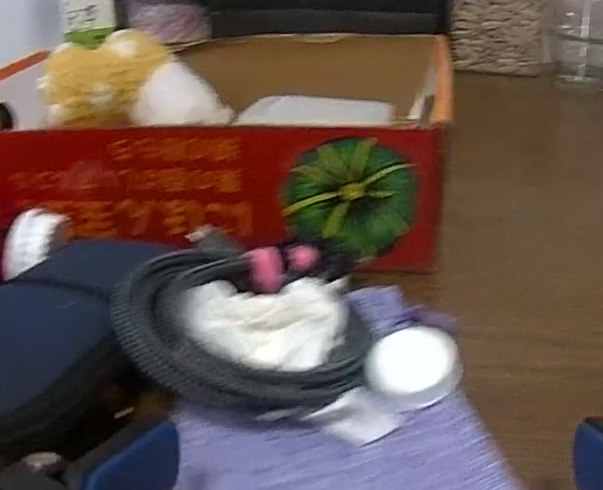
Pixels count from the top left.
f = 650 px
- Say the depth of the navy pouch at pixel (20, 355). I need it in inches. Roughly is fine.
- 7 inches
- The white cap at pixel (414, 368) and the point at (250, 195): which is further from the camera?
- the point at (250, 195)
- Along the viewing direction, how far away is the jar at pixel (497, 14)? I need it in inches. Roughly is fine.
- 25 inches
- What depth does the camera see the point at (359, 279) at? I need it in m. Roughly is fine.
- 0.30 metres
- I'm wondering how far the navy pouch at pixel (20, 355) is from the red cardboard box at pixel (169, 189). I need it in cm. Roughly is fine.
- 13 centimetres
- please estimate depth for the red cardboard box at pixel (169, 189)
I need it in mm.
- 298 millimetres
